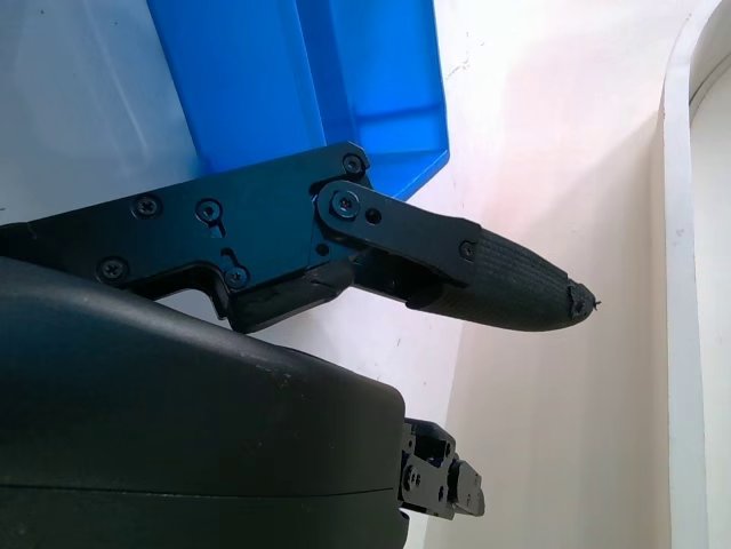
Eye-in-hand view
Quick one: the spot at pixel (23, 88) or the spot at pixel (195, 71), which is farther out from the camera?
spot at pixel (195, 71)

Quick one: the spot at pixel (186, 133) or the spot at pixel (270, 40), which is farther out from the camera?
spot at pixel (186, 133)

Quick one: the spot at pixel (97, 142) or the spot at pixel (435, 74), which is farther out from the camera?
spot at pixel (435, 74)

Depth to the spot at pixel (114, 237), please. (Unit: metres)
0.068

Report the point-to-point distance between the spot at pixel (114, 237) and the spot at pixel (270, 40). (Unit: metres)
0.127

